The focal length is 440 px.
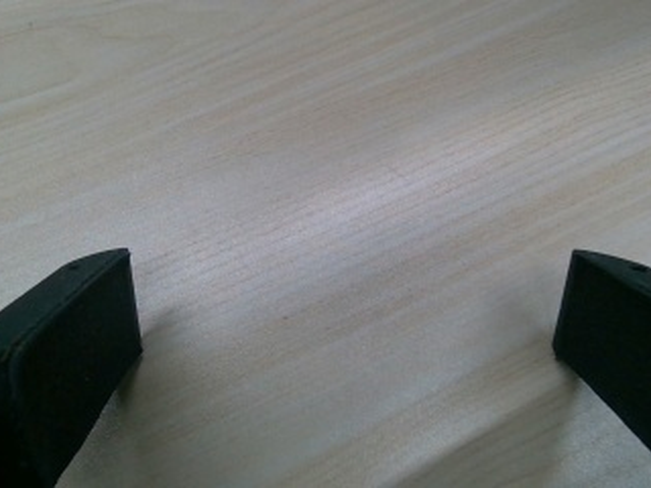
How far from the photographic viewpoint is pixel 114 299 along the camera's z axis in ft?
0.251

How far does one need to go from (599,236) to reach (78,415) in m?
0.122

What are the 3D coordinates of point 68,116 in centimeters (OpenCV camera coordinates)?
(-7.6, -3.8, 12.7)

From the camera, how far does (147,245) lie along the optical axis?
110 millimetres

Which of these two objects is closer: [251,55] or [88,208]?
[88,208]

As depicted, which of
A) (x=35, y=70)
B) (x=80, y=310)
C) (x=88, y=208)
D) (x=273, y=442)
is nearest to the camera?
(x=80, y=310)

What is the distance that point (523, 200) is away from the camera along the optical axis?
0.391 ft

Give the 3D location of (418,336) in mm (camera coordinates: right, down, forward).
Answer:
(21, 21, 102)

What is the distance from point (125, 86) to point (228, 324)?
0.083 m

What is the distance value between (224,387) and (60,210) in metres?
0.065

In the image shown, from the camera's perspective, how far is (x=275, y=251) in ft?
0.362

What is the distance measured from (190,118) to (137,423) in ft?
0.273

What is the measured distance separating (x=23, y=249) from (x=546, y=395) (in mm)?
129

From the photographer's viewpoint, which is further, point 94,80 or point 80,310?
point 94,80

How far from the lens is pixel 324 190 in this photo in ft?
0.389

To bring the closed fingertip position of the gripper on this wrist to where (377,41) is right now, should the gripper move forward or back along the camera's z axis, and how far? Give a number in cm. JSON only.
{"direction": "forward", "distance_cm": 3.0}

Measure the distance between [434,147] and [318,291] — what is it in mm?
54

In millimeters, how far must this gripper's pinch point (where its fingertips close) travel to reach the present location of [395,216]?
20

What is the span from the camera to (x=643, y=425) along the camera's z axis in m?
0.072

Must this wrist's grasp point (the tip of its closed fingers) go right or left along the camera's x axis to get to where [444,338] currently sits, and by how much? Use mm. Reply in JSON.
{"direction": "right", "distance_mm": 23}

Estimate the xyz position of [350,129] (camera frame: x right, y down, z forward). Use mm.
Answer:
(7, -33, 128)

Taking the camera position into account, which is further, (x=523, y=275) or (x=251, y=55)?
(x=251, y=55)

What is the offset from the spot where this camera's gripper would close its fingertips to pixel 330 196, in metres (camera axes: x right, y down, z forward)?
(-0.003, -0.020, 0.004)

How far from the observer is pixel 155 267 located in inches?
4.23

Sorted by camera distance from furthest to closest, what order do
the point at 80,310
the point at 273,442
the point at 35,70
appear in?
the point at 35,70 → the point at 273,442 → the point at 80,310

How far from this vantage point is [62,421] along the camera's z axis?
0.063 meters

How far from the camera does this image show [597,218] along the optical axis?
11.7 centimetres
